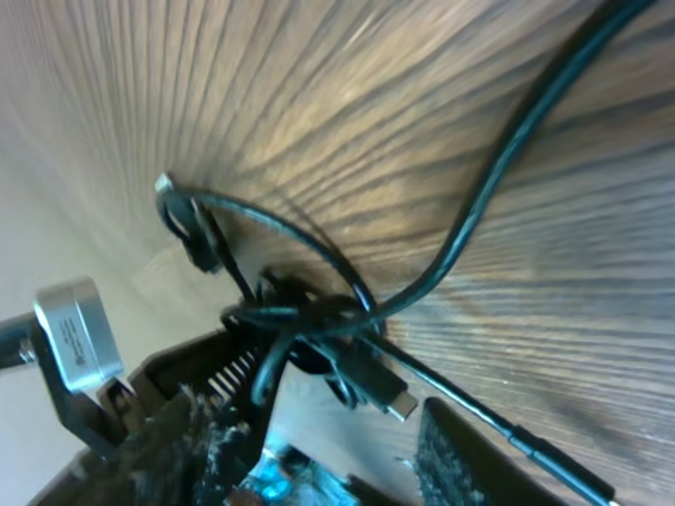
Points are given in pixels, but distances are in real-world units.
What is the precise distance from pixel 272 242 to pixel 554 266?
0.138 m

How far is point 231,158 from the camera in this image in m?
0.186

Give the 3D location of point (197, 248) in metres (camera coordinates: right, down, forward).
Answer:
(-0.081, -0.003, 0.260)

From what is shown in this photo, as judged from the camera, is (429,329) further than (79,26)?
No

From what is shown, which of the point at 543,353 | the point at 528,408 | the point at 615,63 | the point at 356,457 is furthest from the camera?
the point at 356,457

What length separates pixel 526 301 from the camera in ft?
0.408

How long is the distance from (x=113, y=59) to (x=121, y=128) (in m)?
0.064

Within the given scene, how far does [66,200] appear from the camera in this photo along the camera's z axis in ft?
2.210

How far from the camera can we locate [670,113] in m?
0.072

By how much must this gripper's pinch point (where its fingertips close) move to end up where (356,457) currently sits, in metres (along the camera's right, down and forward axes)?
(0.023, 0.173, 0.367)

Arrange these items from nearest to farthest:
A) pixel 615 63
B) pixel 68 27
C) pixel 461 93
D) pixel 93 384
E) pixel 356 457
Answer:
pixel 615 63 < pixel 461 93 < pixel 93 384 < pixel 68 27 < pixel 356 457

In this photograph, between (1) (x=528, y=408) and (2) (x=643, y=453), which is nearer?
(2) (x=643, y=453)

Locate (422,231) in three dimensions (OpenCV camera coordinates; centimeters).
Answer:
(2.5, -0.6, 13.4)

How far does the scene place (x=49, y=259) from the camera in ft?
2.666

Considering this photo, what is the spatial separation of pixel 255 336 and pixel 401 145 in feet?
0.522

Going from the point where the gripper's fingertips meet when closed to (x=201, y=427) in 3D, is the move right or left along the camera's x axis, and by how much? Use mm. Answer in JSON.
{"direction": "left", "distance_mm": 20}

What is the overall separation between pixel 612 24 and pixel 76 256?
36.78 inches

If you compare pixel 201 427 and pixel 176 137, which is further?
pixel 176 137

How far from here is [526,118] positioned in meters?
0.087

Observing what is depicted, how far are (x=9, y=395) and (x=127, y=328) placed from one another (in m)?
0.215

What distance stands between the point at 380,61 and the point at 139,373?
0.196 meters

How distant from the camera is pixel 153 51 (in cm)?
16.9

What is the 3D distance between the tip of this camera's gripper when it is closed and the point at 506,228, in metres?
0.062

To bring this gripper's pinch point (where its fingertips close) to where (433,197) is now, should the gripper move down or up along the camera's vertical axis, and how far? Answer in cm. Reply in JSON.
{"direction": "up", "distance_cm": 4.9}

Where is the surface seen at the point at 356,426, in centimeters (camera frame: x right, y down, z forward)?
(1.5, 13.9, 36.7)

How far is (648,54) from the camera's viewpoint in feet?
0.223

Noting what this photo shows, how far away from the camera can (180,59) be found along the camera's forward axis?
0.160 meters
